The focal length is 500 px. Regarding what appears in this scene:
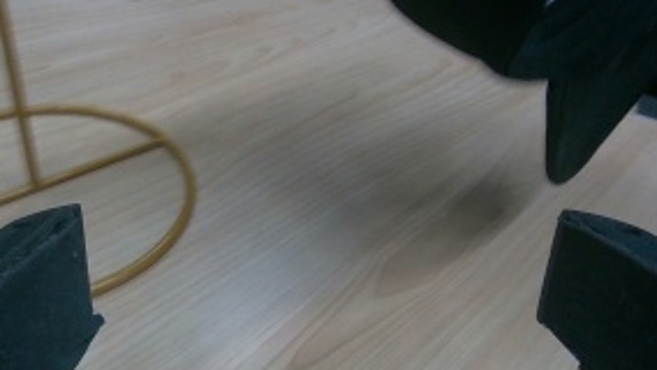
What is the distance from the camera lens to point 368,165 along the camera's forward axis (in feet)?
1.048

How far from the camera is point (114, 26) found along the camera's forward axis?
41.5 centimetres

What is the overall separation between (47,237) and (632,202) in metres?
0.355

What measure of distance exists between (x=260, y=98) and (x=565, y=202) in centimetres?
21.1

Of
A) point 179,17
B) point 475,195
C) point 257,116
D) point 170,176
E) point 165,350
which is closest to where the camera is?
point 165,350

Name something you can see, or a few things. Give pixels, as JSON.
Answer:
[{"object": "wire stand", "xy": [26, 183]}]

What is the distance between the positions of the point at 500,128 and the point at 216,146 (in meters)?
0.213

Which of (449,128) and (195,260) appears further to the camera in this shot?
(449,128)

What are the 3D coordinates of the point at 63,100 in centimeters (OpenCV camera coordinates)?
(-17.4, -5.6, 31.4)

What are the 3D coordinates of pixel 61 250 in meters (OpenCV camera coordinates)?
(-0.044, 0.011, 0.077)

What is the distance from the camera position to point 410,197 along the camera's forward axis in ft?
0.985

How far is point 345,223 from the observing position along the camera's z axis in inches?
10.69

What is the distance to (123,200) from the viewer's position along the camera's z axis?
0.251 m

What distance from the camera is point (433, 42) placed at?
50.6 centimetres

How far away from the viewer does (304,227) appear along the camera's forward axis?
0.860ft

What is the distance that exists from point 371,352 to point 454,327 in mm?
44

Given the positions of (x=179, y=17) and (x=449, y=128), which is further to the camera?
(x=179, y=17)

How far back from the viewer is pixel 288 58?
1.380ft
